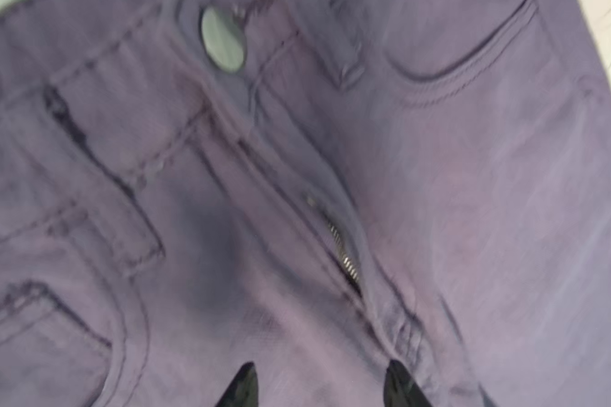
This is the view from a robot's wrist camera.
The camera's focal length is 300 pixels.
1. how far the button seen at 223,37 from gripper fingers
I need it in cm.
About 11.3 cm straight-line.
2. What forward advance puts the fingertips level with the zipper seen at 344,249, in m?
0.054 m more.
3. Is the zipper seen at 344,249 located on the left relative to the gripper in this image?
nope
